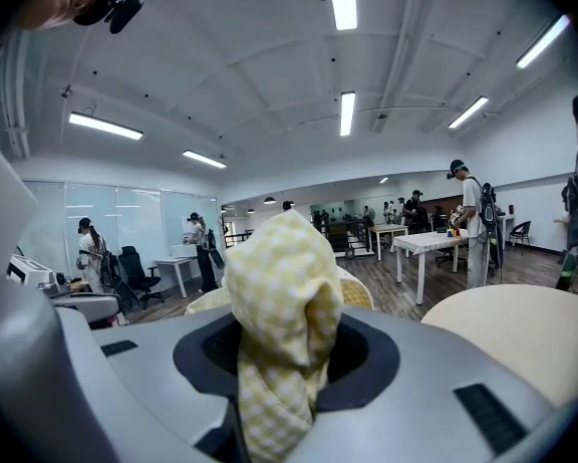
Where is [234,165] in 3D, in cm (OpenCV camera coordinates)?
(-217.8, -264.5, 550.4)

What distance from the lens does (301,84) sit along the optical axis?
2.521 metres

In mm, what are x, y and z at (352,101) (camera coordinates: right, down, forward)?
(1097, -2161, 1960)

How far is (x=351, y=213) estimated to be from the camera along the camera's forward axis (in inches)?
235.04

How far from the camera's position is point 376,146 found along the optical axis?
4171 mm

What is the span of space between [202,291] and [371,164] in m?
6.020

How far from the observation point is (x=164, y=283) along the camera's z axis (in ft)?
10.370

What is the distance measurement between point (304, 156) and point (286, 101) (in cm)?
195.3

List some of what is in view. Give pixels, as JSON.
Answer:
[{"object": "yellow checked cloth", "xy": [277, 287]}]

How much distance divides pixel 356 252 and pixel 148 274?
611.5cm

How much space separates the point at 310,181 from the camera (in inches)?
192.76

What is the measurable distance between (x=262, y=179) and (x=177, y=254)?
3.758 m

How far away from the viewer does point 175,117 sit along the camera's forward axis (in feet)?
8.604

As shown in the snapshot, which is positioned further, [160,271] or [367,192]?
[367,192]

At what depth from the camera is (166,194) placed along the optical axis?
3.563m

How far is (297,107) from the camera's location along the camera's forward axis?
129.00 inches

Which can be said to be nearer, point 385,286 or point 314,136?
point 385,286
